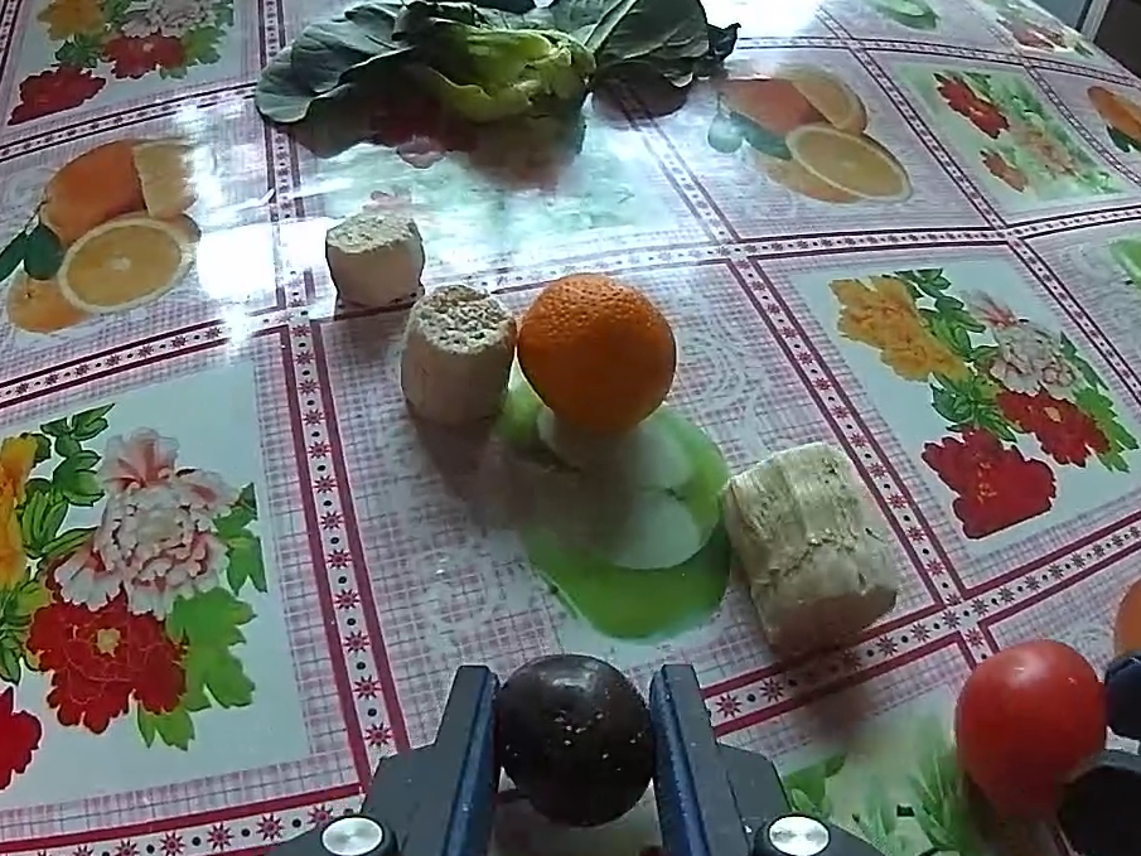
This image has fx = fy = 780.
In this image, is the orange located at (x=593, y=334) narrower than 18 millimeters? Nope.
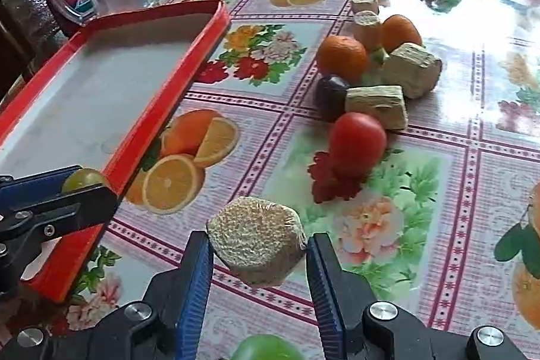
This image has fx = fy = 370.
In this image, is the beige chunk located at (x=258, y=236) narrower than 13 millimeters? Nope.
